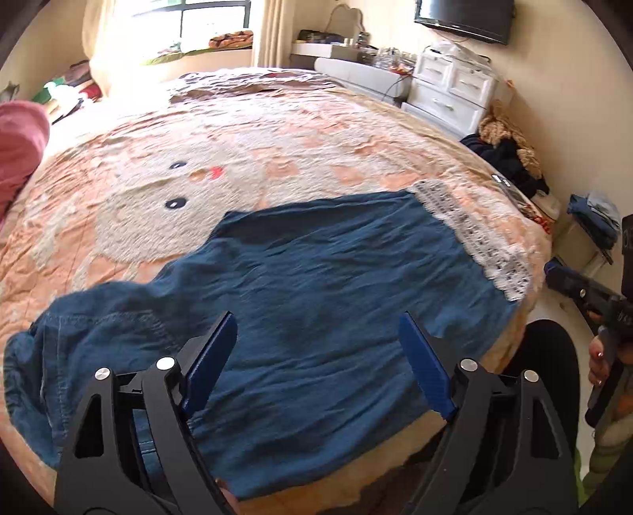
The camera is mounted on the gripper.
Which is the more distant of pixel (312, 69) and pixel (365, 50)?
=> pixel (312, 69)
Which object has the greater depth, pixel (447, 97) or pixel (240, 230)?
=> pixel (447, 97)
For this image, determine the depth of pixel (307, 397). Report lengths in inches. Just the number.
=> 5.0
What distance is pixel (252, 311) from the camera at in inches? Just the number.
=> 6.4
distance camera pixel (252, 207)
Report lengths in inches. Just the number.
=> 10.5
